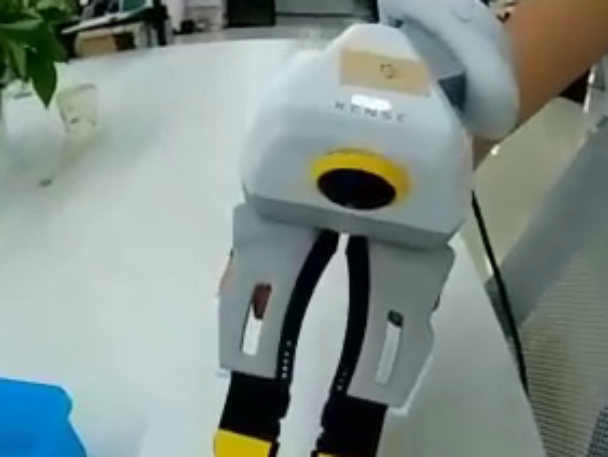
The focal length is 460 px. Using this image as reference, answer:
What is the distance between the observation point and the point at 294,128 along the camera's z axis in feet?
0.386

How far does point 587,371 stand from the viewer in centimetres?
24.9

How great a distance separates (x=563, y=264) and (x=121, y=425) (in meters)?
0.320

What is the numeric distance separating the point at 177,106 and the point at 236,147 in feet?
0.878

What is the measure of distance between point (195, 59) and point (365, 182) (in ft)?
4.181

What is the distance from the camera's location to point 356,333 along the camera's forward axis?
162 millimetres

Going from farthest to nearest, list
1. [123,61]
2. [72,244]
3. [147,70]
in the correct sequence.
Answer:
[123,61]
[147,70]
[72,244]

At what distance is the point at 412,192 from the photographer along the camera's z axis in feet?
0.417

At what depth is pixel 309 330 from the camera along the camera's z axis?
12.04 inches

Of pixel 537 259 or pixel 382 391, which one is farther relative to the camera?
pixel 537 259

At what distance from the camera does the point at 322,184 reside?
13.0 cm

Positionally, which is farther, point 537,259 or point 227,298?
point 537,259

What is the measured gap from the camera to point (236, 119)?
0.711 m

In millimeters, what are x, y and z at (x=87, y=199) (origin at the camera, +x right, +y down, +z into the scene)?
(-246, -39, 479)

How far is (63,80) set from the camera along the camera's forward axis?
1160 mm

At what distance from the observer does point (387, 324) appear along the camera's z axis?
15.9 centimetres

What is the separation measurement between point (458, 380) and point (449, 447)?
52 mm

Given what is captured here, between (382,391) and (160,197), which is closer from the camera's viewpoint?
(382,391)

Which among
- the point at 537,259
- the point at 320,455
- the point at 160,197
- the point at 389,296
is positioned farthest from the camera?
the point at 160,197

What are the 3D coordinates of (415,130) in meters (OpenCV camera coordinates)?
(0.029, -0.026, 0.113)

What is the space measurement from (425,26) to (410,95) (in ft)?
0.114

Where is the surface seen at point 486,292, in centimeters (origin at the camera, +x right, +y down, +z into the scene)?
(14.8, 4.8, 34.6)

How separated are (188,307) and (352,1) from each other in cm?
648.5
